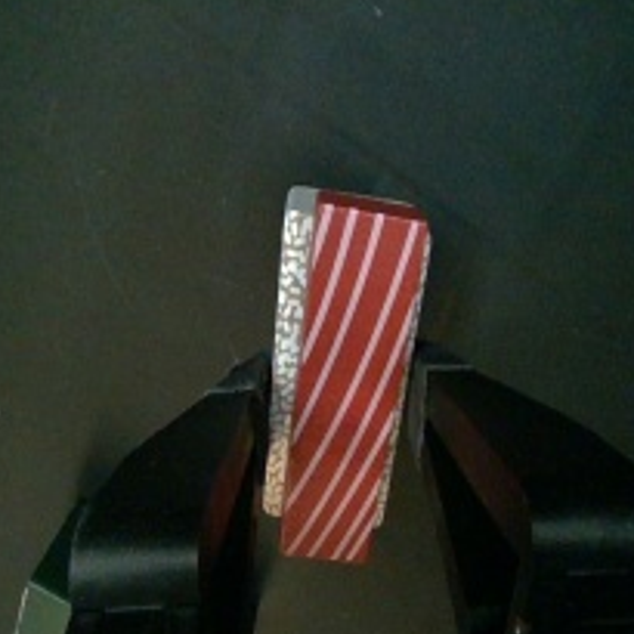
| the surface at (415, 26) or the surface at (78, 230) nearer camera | the surface at (415, 26) |
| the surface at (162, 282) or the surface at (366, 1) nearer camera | the surface at (366, 1) |
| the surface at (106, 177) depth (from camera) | 15 cm |
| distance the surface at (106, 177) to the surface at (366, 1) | 9 cm |
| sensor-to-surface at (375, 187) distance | 14 cm |
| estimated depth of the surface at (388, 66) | 13 cm |
